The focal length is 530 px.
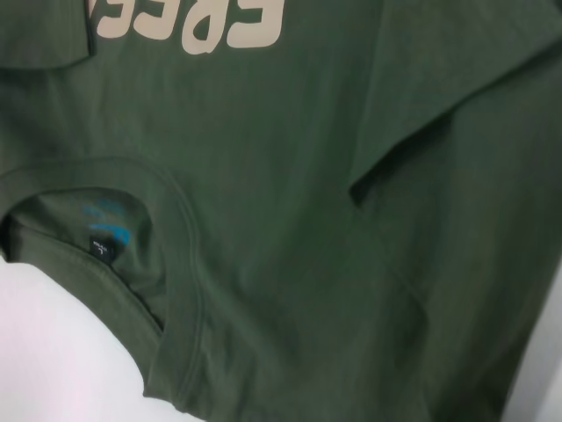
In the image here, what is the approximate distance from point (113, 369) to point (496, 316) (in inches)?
8.80

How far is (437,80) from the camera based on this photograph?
20.6 cm

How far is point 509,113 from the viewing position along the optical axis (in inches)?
7.52

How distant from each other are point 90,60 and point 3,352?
8.60 inches

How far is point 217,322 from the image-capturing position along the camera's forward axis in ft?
0.882

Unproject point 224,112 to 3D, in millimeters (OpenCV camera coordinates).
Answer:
(-33, -52, 279)

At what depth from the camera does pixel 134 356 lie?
1.001ft

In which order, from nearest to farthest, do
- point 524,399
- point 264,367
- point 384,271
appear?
1. point 524,399
2. point 384,271
3. point 264,367

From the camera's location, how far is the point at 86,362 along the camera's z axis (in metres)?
0.332

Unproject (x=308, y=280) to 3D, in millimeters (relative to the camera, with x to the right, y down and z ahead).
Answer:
(10, 30, 239)

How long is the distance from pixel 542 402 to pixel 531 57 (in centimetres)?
12.0

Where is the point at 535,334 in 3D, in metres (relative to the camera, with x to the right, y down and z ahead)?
(0.088, 0.043, 0.190)

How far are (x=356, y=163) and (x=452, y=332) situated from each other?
77mm

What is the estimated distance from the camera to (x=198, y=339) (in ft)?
0.903

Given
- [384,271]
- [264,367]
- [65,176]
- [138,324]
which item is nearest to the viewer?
[384,271]

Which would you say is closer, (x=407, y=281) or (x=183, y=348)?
(x=407, y=281)

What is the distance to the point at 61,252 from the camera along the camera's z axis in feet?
1.148

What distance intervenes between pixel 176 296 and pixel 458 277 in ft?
0.502

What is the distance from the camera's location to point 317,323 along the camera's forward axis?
235 mm

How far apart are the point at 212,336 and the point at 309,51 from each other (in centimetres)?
14.7

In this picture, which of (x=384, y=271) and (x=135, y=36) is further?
(x=135, y=36)

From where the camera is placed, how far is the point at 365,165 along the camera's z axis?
22.1 centimetres

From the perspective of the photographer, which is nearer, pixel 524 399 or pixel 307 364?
pixel 524 399
